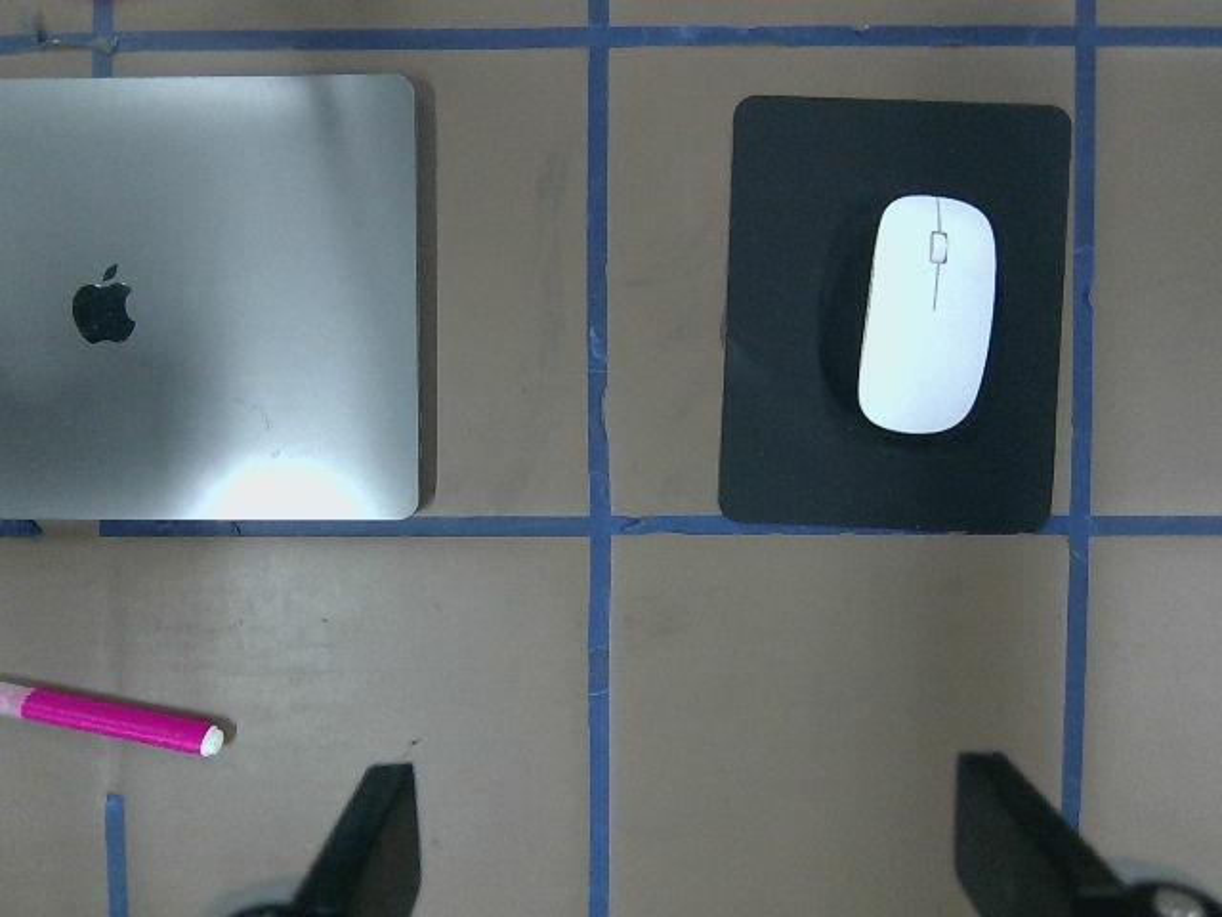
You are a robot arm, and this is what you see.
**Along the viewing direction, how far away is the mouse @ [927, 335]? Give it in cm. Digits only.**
41.4

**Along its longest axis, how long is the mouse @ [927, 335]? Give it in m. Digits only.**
0.111

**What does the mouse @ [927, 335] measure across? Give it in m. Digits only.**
0.058

